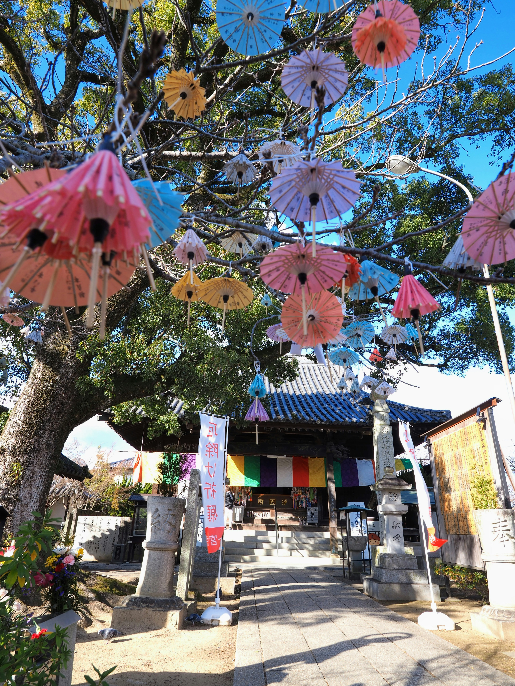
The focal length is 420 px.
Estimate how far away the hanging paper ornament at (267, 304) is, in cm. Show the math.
Endpoints: (266, 293), (266, 315)
Physical size ≈ 30.0 cm
Apparent size = 315 - 293 = 22 px
Depth = focal length × physical size / apparent size = 420 × 30.0 / 22 = 572.7 cm
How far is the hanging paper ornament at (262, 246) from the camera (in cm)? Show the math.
Endpoints: (257, 236), (273, 248)
Physical size ≈ 18.2 cm
Apparent size = √((273 - 257)² + (248 - 236)²) = 20 px
Depth = focal length × physical size / apparent size = 420 × 18.2 / 20 = 382.2 cm
